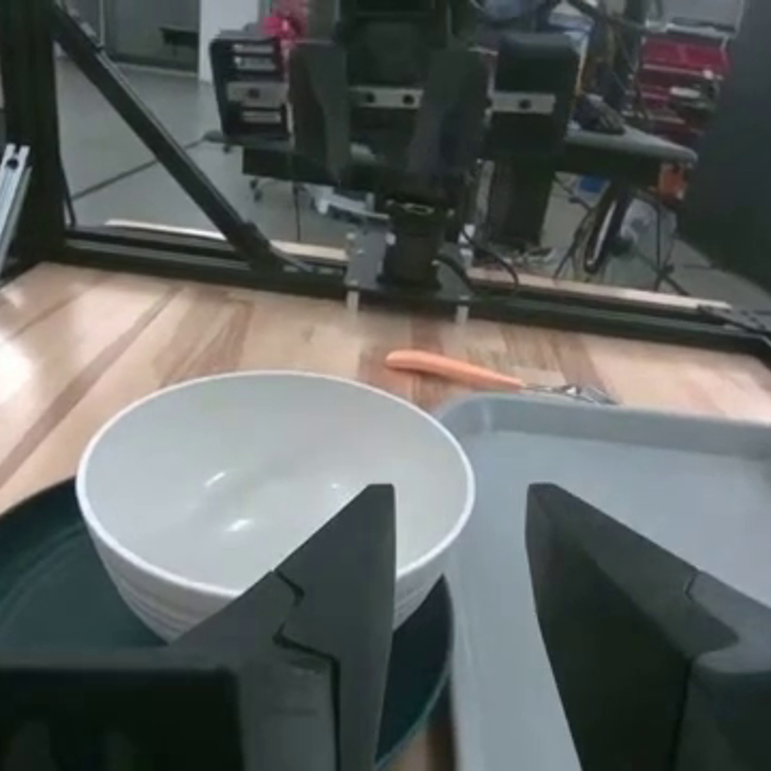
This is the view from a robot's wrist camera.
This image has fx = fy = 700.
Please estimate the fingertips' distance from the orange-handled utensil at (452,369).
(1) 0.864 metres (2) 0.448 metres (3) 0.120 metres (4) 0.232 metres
2
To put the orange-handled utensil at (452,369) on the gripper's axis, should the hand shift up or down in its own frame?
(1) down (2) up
1
